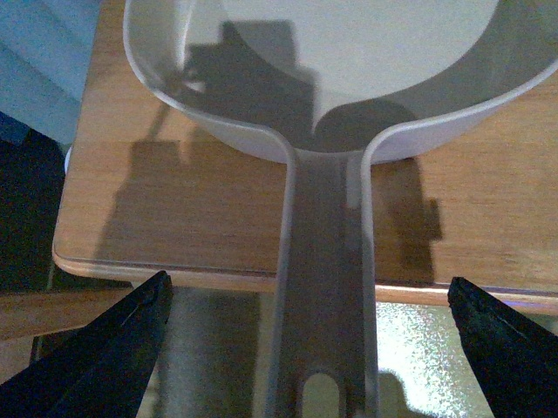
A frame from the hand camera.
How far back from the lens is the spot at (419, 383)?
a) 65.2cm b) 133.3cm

a

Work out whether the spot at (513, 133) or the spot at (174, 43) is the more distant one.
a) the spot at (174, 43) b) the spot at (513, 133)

a

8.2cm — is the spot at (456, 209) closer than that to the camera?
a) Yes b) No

b

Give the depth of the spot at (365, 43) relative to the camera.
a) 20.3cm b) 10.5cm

a

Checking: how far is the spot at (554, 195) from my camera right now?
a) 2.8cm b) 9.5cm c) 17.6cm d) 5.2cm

c

